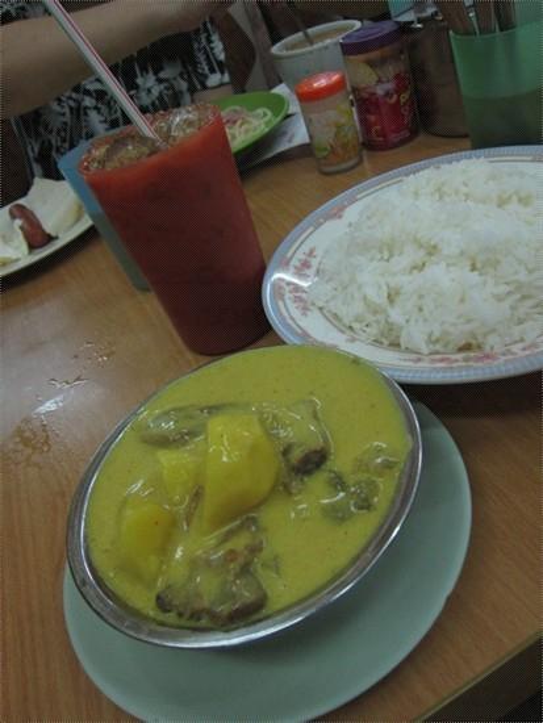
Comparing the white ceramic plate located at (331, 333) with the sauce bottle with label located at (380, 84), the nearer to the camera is the white ceramic plate.
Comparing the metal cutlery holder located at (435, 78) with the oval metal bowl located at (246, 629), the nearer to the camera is the oval metal bowl.
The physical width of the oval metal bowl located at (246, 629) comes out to 12.6 centimetres.
